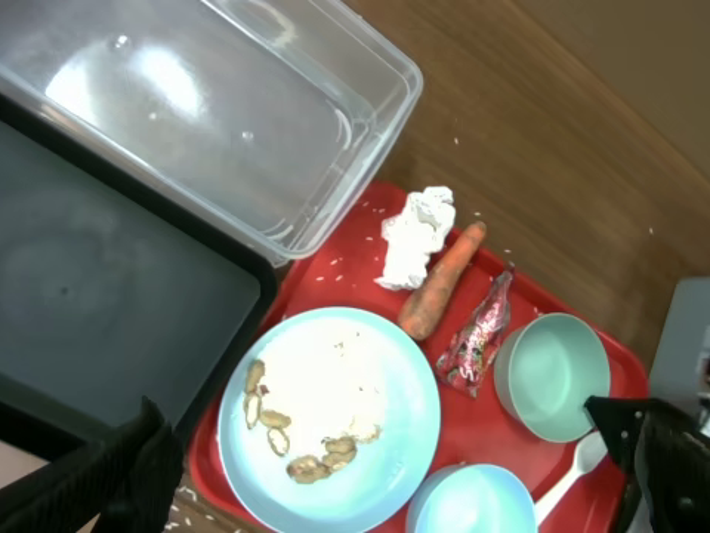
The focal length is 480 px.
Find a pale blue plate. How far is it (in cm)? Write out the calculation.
Location: (346, 502)
Edge pixels: (219, 420), (440, 420)
Size in pixels = 440 - 219 = 221 px
True size ~ 18.4 cm
Distance from the camera = focal length * true size / size in pixels = 480 * 18.4 / 221 = 40.0 cm
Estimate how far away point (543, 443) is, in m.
0.486
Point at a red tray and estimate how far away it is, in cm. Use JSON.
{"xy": [485, 437], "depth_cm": 46.2}
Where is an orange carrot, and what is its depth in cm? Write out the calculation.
Location: (423, 310)
Edge pixels: (408, 333), (482, 222)
Size in pixels = sqrt((482 - 408)**2 + (333 - 222)**2) = 133 px
True size ~ 12.8 cm
Distance from the camera = focal length * true size / size in pixels = 480 * 12.8 / 133 = 46.2 cm
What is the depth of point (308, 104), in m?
0.444
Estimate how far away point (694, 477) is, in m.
0.077
